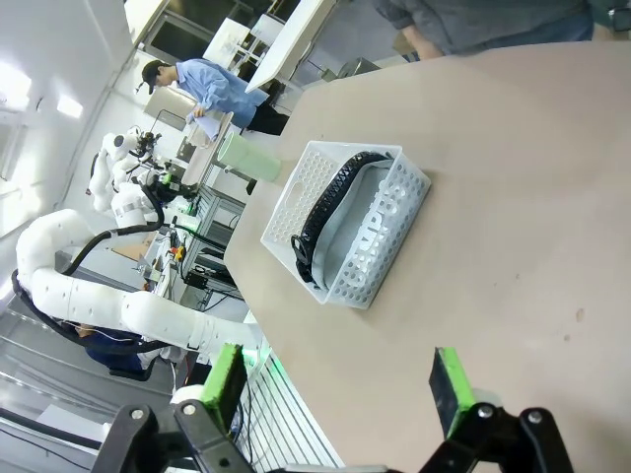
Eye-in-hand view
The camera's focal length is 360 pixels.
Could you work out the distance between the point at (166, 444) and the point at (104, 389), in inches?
146.8

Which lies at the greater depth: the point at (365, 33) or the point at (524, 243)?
point at (365, 33)

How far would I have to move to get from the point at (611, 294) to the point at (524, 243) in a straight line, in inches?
4.2

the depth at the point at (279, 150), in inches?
40.1

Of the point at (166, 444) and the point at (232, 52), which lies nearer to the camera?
point at (166, 444)

